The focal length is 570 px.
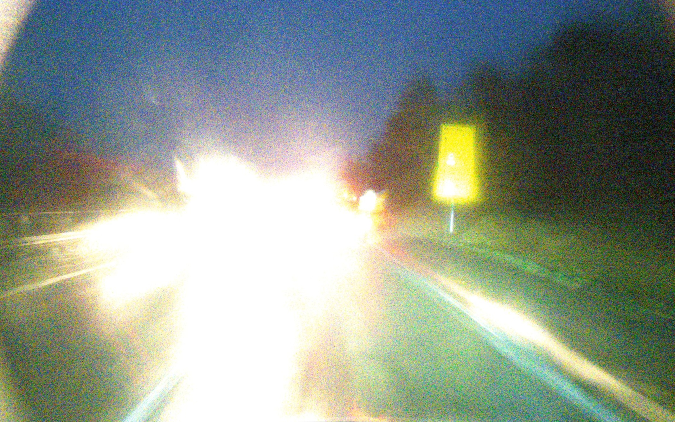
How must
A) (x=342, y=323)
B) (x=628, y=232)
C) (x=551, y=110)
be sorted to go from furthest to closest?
(x=551, y=110) → (x=628, y=232) → (x=342, y=323)

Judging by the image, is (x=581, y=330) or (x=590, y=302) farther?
(x=590, y=302)

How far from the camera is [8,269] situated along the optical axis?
413 inches

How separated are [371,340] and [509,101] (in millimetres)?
23868

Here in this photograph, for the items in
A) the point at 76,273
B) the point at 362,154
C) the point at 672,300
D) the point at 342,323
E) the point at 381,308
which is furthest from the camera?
the point at 362,154

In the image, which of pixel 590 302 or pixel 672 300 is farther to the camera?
pixel 672 300

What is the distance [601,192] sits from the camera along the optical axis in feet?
64.1

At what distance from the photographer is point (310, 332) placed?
280 inches

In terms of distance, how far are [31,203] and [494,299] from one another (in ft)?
169

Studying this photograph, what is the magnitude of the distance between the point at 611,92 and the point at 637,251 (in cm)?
680

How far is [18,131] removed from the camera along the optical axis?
28348 millimetres

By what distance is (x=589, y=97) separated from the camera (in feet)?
70.2

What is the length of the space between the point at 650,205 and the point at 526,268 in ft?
15.6

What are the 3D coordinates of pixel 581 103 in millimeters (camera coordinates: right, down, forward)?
(9124, -3785, 21714)

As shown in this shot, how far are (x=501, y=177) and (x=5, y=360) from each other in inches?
1105

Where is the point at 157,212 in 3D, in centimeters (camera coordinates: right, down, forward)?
(-2556, 68, 7812)

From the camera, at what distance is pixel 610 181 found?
19354 millimetres

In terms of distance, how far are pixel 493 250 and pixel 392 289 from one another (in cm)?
1047

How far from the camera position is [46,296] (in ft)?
30.6

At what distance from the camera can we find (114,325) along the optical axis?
730 cm

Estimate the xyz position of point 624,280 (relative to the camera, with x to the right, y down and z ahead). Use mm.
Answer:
(6472, 1606, 13066)

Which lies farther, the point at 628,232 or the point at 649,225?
the point at 628,232

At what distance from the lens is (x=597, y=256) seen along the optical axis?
15.6 meters
